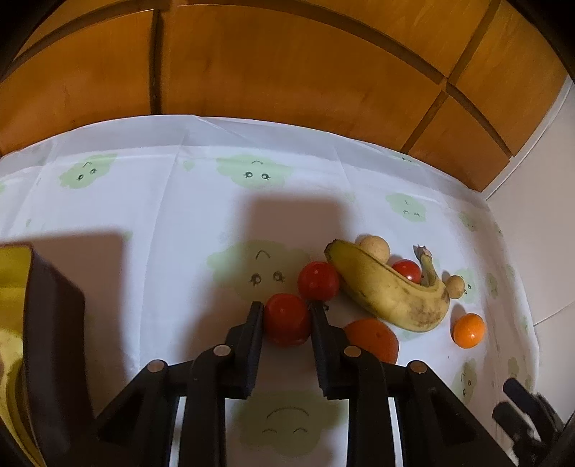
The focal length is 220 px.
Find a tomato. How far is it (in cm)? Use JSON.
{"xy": [286, 313], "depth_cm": 11.1}
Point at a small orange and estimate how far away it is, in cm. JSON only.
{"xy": [370, 334], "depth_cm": 10.7}
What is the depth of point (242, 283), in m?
0.13
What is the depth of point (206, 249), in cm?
13.8
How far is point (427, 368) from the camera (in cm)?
6.3
